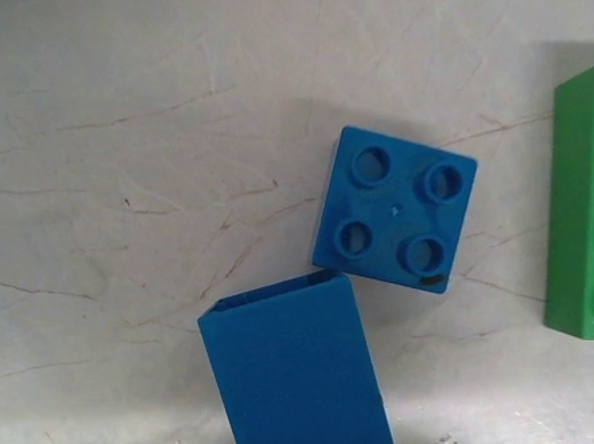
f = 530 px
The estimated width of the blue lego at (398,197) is 1.2 inches.
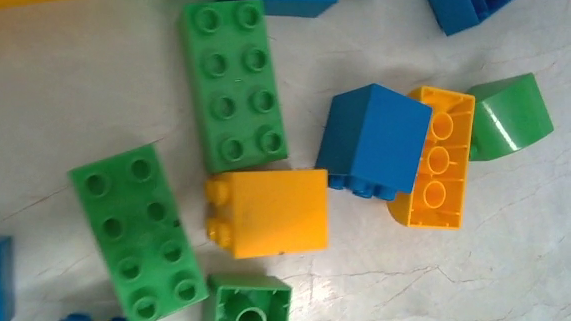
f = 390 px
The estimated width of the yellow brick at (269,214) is 1.2 inches.
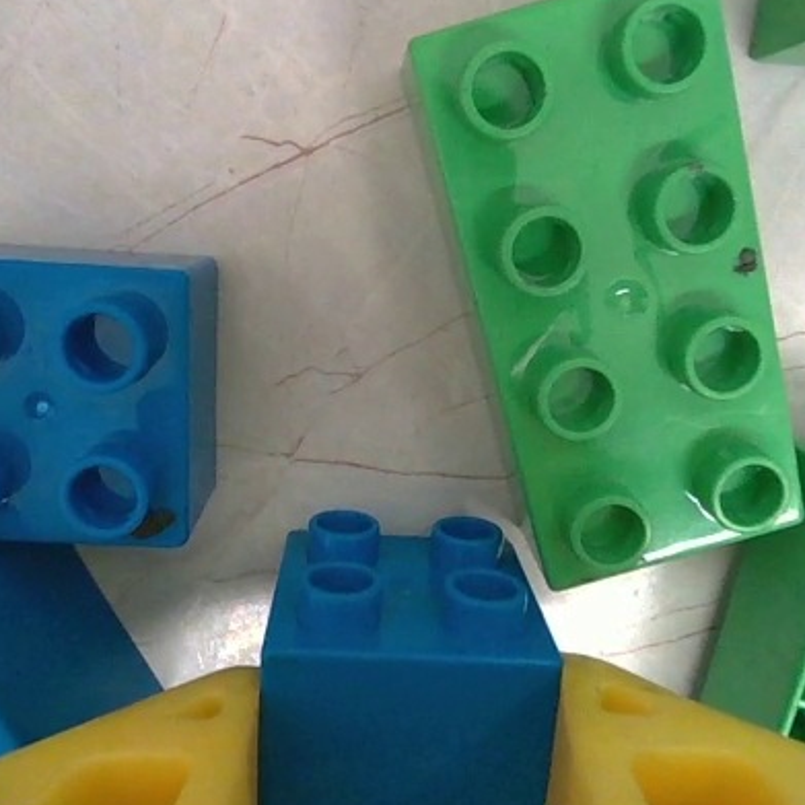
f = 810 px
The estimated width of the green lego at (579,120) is 1.2 inches.
